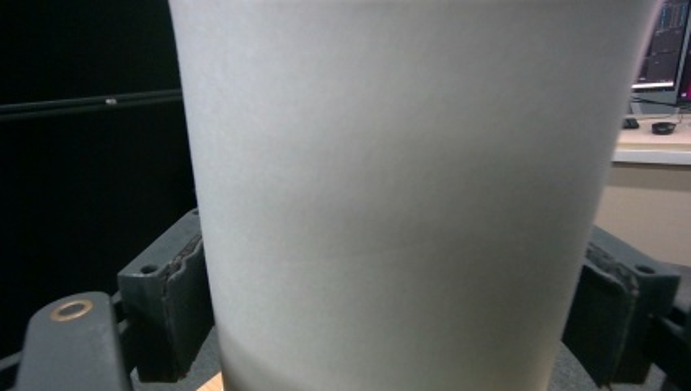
Pixel (251,357) appears at a camera distance of 63 mm.
Looking through the camera, pixel (113,137) is about 1123 mm away.
The range from the camera to pixel (652,165) is 1123 mm.
The z-distance from the camera to pixel (59,274) is 1090 mm.
The vector from pixel (506,241) to pixel (59,274) has a length of 1400 mm.
